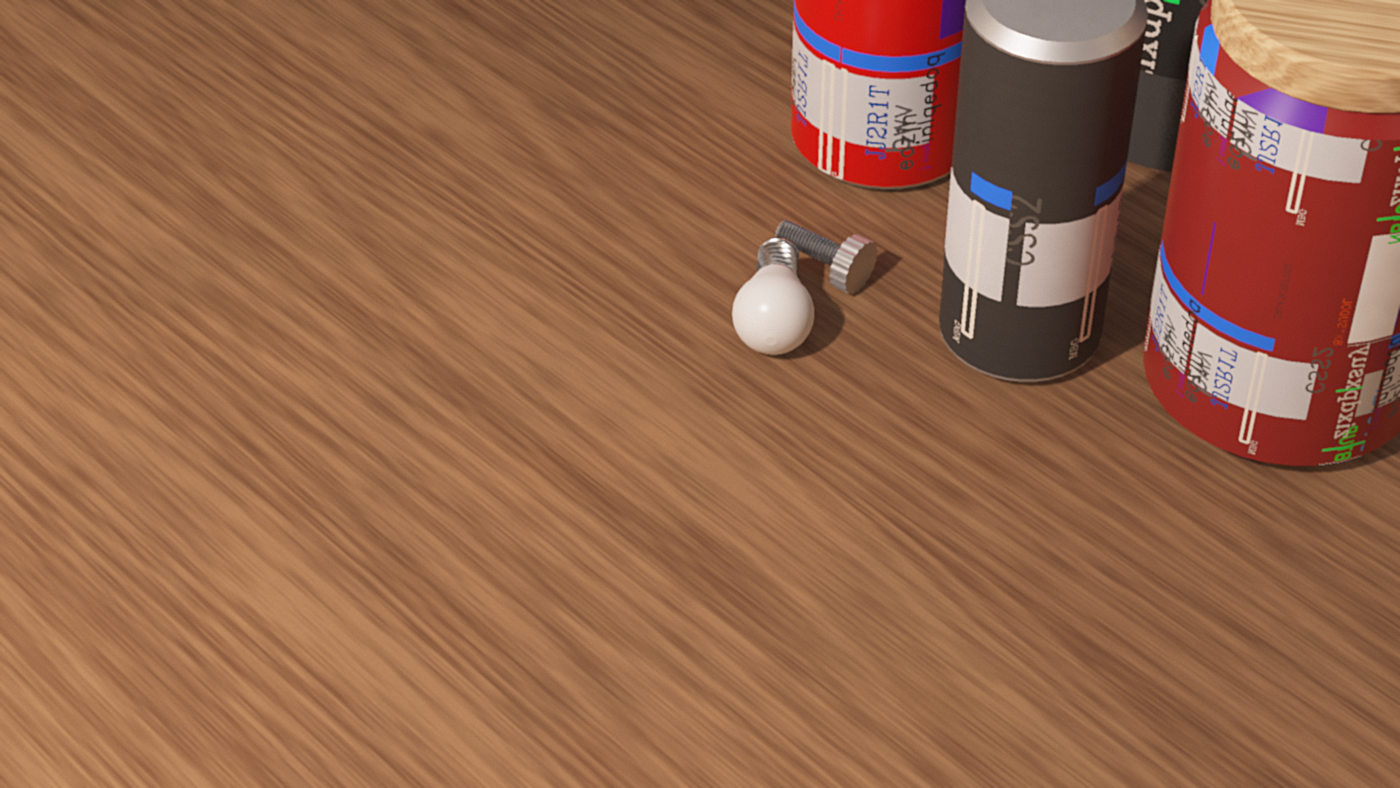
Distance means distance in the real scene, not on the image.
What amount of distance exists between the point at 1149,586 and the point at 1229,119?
141mm

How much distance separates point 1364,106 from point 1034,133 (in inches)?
3.86

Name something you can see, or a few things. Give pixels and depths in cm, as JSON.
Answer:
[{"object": "bulb", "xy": [774, 301], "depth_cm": 80.4}, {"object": "can", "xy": [1037, 181], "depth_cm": 75.0}]

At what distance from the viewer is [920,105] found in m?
0.853

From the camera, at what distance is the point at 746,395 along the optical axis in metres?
0.808

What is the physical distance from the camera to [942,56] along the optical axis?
33.15 inches

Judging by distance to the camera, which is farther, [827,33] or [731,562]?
[827,33]

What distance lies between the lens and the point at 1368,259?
0.719 m

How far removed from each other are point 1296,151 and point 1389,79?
33 mm

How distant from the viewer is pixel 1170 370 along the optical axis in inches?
30.84

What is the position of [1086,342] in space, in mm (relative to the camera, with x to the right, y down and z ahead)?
(123, -16, 805)

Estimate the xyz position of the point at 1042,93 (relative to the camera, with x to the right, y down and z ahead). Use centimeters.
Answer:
(9.9, -8.7, 72.8)

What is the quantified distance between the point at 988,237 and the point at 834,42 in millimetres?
108

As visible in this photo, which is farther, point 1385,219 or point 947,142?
point 947,142

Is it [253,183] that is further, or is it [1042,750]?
[253,183]

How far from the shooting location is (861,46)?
83.7 centimetres

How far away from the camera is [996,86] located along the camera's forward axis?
2.408ft

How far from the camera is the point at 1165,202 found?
0.877 m
